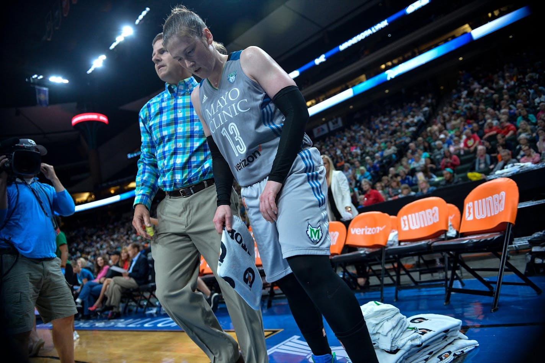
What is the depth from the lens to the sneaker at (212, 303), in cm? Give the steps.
Edges: (216, 292), (213, 311)
Physical span across the line of sight ≈ 21.8 cm
Span in the image = √((216 − 213)² + (311 − 292)²) = 19 px
Focal length ≈ 350 px
Depth = focal length × physical span ÷ span in the image = 350 × 21.8 ÷ 19 = 401.6 cm
